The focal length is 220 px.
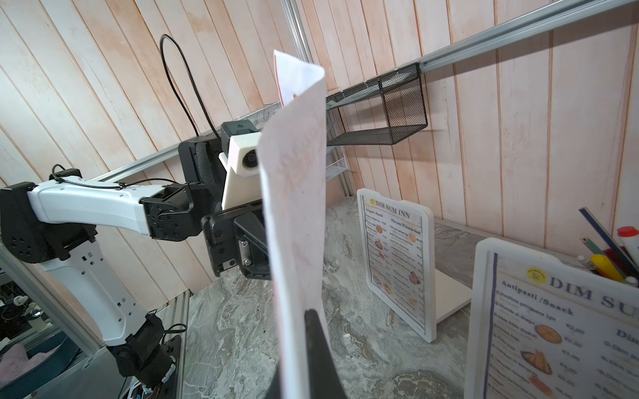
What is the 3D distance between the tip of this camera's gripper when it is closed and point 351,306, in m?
0.435

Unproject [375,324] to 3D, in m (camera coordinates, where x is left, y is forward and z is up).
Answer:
(-0.133, 0.430, -0.230)

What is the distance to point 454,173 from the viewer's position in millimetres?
557

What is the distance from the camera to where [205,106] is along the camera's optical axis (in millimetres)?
732

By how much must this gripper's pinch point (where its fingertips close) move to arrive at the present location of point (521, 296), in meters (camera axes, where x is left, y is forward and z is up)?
(-0.200, 0.112, -0.036)

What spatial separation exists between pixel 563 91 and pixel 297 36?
0.731 metres

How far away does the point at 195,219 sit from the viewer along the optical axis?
29.2 centimetres

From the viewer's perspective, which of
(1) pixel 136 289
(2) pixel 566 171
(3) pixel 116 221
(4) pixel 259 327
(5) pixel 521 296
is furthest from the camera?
(1) pixel 136 289

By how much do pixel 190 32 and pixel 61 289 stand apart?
31.68 inches

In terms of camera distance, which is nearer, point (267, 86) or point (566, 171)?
point (566, 171)

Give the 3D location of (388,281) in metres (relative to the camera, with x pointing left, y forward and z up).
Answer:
(-0.156, 0.424, -0.151)

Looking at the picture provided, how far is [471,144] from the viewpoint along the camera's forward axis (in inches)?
19.51

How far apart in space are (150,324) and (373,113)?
76.4cm

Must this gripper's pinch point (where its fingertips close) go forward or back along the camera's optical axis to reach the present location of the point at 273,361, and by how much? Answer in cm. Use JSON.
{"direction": "back", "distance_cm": 2.6}

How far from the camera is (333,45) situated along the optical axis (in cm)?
70.8

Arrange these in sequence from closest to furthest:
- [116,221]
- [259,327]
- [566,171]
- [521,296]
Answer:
[521,296], [116,221], [566,171], [259,327]

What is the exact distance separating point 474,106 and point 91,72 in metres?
0.960

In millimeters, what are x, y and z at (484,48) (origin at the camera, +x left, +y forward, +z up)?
(-297, 372, 232)

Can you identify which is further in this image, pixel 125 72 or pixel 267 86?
pixel 267 86

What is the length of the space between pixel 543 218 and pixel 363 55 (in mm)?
547

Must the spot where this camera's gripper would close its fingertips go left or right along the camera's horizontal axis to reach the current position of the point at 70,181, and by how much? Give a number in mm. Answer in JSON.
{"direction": "left", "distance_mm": 350}

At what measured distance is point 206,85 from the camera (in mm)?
728

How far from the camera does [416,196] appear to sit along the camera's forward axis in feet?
2.262

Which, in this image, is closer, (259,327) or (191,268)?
(259,327)

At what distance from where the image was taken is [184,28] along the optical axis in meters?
0.680

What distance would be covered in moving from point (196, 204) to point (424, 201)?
62.6 centimetres

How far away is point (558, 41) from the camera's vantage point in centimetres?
33.8
